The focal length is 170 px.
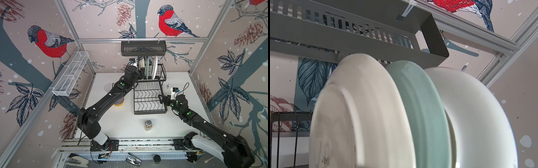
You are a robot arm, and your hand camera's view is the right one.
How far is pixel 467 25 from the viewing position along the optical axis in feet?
1.599

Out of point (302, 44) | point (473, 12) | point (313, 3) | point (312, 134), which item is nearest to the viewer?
point (312, 134)

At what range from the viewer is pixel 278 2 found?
240mm

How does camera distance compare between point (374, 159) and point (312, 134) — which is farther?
point (312, 134)

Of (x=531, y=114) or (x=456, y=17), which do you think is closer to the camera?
(x=456, y=17)

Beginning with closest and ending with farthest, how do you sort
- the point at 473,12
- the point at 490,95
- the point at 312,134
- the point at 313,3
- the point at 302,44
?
the point at 312,134, the point at 490,95, the point at 302,44, the point at 313,3, the point at 473,12

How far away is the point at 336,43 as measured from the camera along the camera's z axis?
0.224m

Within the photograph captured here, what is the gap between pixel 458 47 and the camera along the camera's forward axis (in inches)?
23.41

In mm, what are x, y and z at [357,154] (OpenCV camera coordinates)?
(-27, 38, 90)

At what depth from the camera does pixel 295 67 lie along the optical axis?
14.77 inches

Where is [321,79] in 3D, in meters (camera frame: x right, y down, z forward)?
(-0.228, -0.014, 0.429)

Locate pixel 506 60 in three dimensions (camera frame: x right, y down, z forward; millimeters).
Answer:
(333, -67, 676)

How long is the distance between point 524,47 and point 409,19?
445mm

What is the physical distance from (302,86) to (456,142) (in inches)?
16.39

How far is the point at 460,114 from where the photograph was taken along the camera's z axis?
0.158m

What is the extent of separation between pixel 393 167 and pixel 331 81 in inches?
3.42

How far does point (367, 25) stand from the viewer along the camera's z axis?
345 millimetres

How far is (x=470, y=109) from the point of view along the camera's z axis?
0.160 meters

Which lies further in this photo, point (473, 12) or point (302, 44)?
point (473, 12)

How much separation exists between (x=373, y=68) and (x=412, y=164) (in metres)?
0.059

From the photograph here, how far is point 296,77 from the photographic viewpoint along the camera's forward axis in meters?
0.390

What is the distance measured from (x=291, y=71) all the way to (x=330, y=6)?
0.191 metres

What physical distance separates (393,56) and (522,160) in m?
0.571
